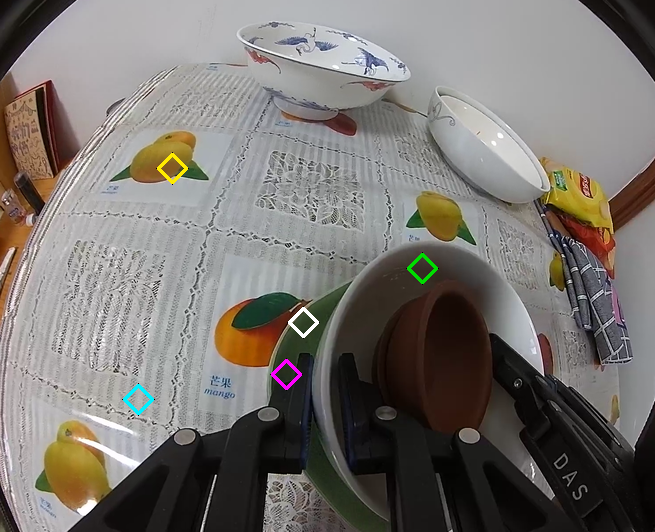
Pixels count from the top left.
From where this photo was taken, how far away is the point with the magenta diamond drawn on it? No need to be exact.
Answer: 10 cm.
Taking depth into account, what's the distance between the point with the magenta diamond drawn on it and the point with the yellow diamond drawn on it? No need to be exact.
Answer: 18 cm.
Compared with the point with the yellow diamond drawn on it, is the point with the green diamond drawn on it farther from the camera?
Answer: No.
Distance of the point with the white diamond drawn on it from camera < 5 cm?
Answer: No.
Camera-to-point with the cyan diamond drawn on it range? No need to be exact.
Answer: 11 cm.
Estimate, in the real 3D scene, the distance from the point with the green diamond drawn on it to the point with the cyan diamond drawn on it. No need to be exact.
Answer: 16 cm.
